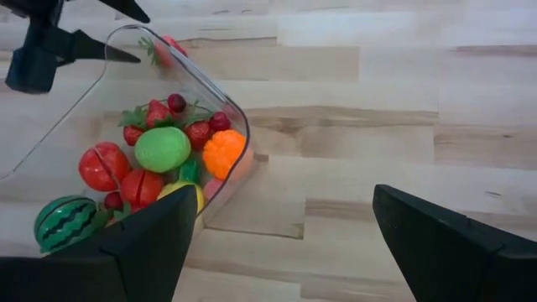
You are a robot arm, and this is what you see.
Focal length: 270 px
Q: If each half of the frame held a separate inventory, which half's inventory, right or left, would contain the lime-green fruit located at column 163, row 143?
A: left
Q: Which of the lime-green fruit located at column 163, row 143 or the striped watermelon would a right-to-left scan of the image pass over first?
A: the lime-green fruit
